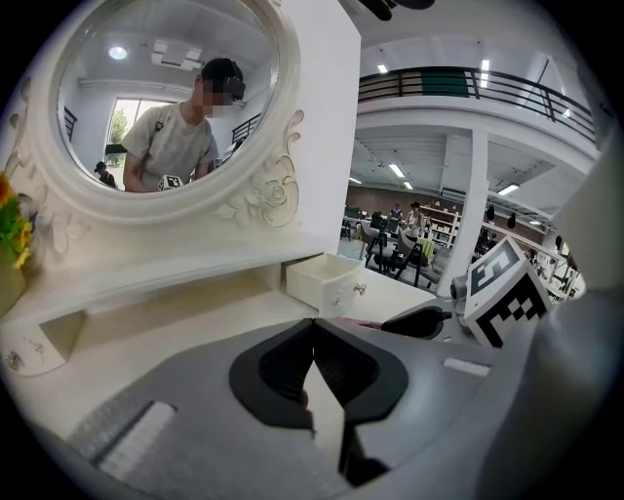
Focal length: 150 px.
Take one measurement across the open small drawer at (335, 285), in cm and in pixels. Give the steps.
True span ≈ 15.0 cm
Edges: (286, 285), (365, 285)
Apparent span = 365 − 286 = 79 px
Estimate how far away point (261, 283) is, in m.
0.306
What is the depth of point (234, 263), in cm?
19.2
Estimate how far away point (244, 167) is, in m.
0.248
